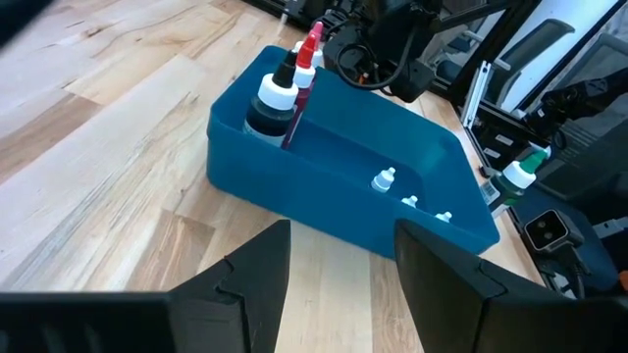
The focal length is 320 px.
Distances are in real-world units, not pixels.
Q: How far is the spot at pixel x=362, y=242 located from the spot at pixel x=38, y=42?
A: roughly 36.4 centimeters
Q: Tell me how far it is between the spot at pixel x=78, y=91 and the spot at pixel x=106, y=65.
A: roughly 5.8 centimeters
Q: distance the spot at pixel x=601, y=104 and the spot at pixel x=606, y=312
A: roughly 90.5 centimeters
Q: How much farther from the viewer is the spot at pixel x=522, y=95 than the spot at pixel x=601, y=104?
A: roughly 175.9 centimeters
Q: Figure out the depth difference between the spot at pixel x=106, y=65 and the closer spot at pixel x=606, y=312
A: roughly 28.8 centimeters
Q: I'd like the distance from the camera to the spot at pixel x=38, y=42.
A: roughly 30.5 centimeters
